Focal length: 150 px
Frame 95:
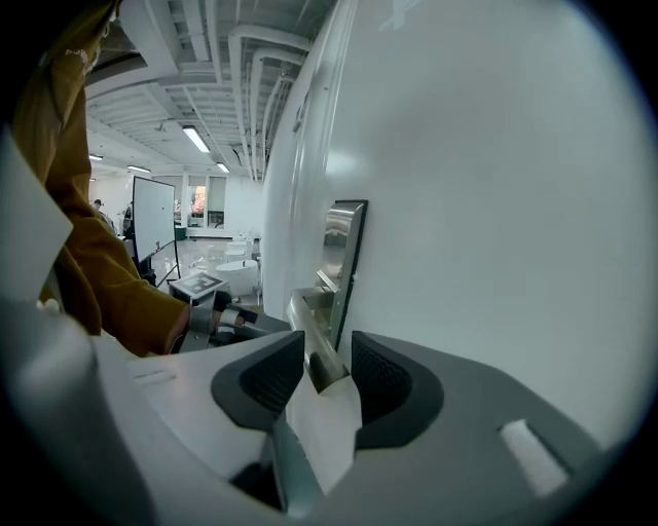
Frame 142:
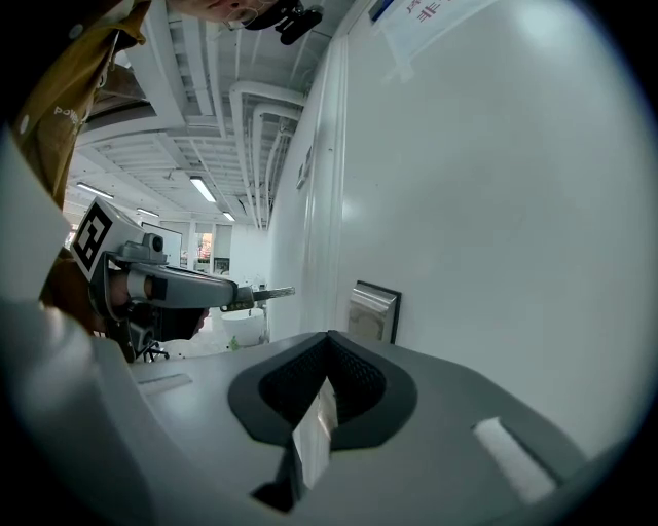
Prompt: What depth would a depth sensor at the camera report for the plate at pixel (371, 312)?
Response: 156 millimeters

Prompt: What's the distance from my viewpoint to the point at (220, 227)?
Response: 3729 millimeters

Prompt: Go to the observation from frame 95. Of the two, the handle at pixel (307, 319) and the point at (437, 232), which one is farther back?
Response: The handle at pixel (307, 319)

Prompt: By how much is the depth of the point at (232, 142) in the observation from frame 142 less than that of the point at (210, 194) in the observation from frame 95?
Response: 2193 millimeters

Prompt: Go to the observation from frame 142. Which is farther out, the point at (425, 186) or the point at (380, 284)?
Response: The point at (380, 284)

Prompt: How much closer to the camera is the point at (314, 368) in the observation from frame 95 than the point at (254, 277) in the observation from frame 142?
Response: 3913 millimeters

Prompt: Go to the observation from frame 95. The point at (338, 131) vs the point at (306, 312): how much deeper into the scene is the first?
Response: 59 millimeters

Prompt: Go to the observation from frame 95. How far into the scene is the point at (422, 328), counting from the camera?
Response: 91 millimeters

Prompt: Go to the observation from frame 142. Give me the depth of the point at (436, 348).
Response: 94 millimeters

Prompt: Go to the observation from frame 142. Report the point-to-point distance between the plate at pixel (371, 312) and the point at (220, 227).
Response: 4804 millimeters

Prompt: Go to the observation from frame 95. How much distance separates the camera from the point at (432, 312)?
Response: 86 millimeters

